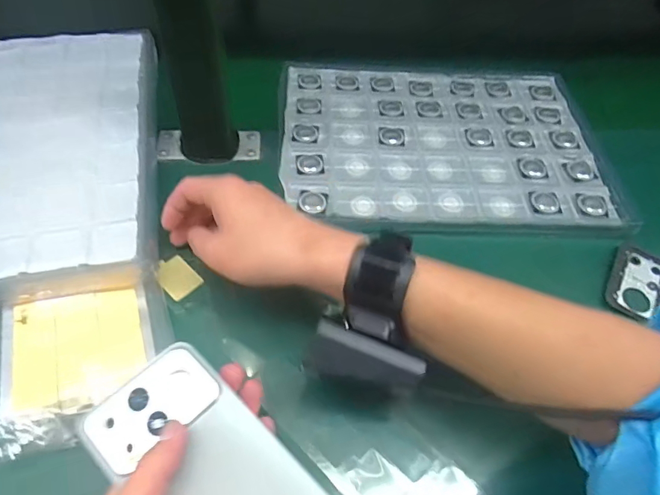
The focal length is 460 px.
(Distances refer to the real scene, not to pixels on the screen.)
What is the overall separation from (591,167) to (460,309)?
30.0 cm

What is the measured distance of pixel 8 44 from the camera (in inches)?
18.54

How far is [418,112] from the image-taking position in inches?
19.59

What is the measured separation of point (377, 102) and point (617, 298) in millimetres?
290

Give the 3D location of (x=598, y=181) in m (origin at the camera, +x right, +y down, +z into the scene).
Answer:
(0.250, -0.062, 0.452)

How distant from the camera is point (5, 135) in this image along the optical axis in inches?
15.66

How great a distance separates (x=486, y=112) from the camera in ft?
1.663

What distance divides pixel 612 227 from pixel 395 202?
188 mm

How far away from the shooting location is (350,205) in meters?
0.416

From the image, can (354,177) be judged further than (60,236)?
Yes

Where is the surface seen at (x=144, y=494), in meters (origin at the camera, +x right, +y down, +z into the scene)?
(-0.084, 0.112, 0.204)

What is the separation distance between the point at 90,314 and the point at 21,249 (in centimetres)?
7.3

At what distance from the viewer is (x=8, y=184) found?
1.209 feet

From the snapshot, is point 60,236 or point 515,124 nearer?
point 60,236

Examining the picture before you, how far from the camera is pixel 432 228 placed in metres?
0.412

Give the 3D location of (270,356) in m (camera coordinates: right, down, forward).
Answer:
(-0.048, 0.088, 0.372)

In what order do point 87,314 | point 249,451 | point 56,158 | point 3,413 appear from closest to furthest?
point 249,451
point 3,413
point 87,314
point 56,158

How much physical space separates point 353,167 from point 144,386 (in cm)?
27.5

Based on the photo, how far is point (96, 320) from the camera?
0.328m

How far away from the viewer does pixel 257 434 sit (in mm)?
252

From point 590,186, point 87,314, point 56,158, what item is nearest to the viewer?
point 87,314

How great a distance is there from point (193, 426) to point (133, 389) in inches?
1.57

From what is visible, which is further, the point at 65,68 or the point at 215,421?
the point at 65,68
